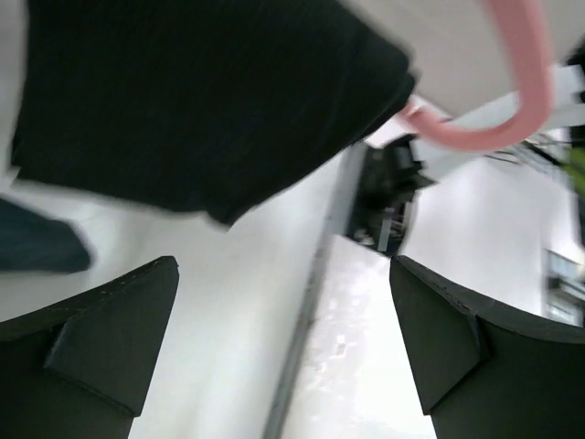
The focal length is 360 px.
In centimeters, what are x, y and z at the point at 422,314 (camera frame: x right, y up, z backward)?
(4.0, -2.8, -11.2)

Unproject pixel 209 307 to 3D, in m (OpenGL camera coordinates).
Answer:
(-0.113, -0.110, -0.472)

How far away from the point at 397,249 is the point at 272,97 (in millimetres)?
485

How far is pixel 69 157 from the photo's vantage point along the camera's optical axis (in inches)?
8.04

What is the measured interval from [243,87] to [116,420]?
0.509 feet

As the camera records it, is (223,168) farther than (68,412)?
Yes

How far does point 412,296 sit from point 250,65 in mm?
134

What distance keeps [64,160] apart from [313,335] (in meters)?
0.400

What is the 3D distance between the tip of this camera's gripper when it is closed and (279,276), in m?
0.381

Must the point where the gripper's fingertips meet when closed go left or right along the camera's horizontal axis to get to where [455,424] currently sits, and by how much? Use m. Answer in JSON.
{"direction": "right", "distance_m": 0.047}

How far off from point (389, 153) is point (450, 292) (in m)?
0.463

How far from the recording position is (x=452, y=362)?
0.300 ft

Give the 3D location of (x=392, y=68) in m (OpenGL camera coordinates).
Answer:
(0.051, 0.082, -0.186)

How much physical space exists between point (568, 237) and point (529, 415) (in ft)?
3.240

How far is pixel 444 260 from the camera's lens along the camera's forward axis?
661 millimetres

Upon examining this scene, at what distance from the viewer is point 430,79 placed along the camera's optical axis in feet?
2.436

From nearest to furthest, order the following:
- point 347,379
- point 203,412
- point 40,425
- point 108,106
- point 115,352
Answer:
point 40,425, point 115,352, point 108,106, point 203,412, point 347,379

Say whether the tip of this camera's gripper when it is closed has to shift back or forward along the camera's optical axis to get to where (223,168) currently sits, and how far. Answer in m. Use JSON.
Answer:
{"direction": "forward", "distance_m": 0.077}

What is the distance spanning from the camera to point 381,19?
667 mm

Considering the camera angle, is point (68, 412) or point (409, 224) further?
point (409, 224)

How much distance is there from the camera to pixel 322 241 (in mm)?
574

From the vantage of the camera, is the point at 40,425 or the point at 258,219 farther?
the point at 258,219

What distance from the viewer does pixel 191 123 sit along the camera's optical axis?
0.201 m

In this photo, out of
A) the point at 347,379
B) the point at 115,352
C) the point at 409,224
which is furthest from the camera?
the point at 409,224

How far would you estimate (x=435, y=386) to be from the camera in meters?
0.103

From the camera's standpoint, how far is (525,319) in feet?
0.258

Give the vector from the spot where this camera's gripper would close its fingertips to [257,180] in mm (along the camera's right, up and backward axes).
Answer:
(-19, 45, -83)
